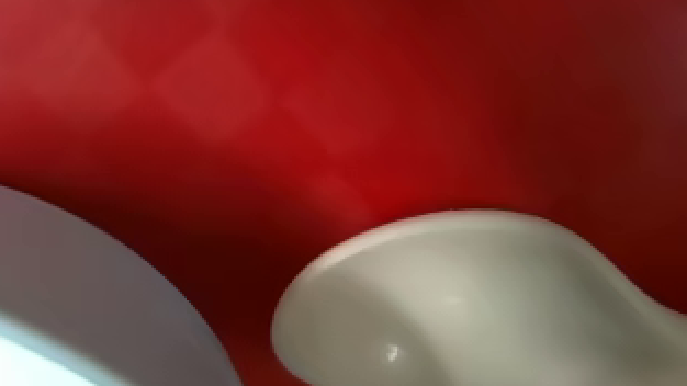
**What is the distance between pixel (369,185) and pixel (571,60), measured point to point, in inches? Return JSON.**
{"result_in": 1.2}

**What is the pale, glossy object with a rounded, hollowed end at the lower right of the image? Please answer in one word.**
Spoon

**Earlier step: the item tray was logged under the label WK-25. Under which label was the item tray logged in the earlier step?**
Label WK-25

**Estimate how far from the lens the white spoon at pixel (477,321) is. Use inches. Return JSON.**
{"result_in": 4.0}

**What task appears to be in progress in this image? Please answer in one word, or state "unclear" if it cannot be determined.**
Unclear

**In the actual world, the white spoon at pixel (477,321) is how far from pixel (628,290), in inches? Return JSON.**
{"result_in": 0.9}

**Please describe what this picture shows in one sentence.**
The picture shows a close view of a pale, glossy spoon at the lower right and a smooth, curved whitish object at the lower left, against a red background.

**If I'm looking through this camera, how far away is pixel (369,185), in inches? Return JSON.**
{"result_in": 4.0}

